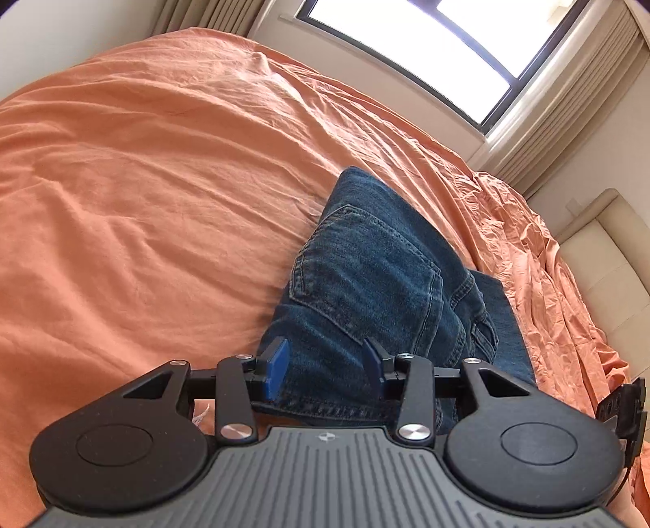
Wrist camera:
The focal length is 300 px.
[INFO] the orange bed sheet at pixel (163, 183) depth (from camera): 25 centimeters
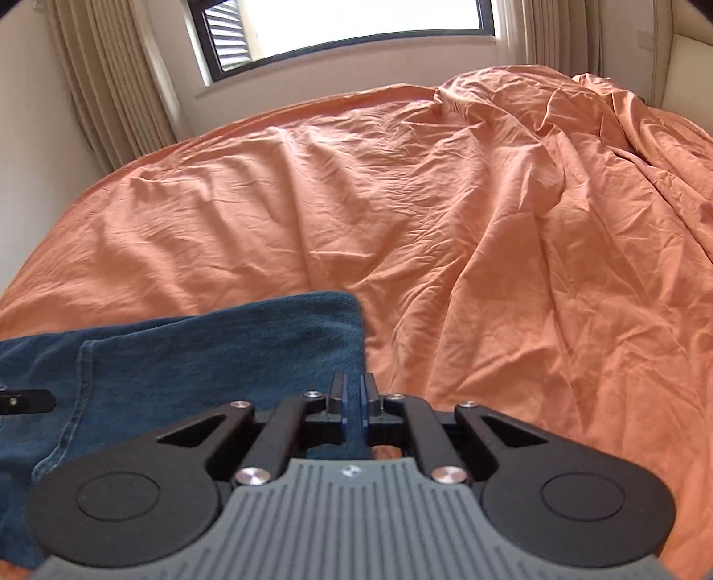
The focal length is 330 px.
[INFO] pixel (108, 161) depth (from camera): 127 centimeters
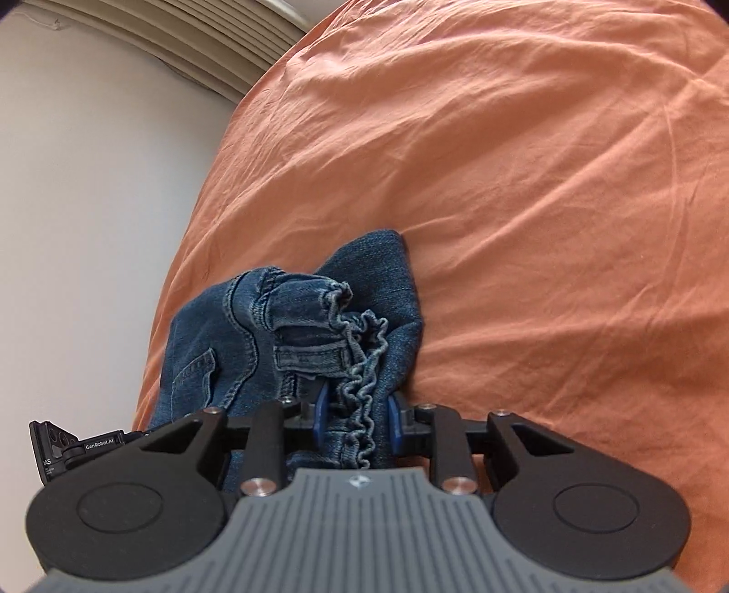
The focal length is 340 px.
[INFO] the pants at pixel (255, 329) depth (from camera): 16 centimeters
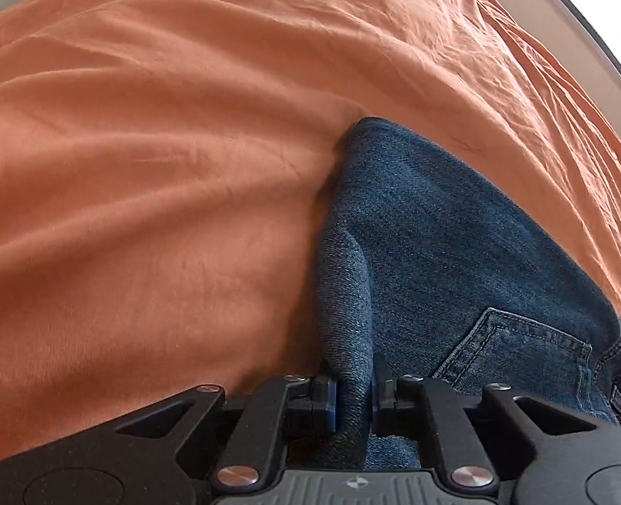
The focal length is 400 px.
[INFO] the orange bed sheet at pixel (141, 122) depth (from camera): 13 centimeters
